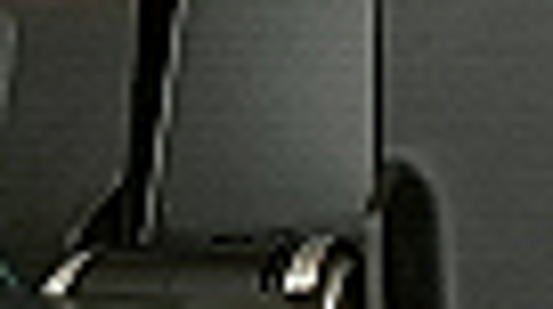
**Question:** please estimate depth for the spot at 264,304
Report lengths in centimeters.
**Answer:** 33.8

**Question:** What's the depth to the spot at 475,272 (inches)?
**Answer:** 16.2

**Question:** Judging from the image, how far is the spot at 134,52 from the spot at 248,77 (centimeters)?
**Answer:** 9.0

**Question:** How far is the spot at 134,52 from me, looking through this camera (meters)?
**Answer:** 0.563

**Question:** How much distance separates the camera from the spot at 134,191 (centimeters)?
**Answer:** 53.9

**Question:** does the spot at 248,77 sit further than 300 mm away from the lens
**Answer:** yes

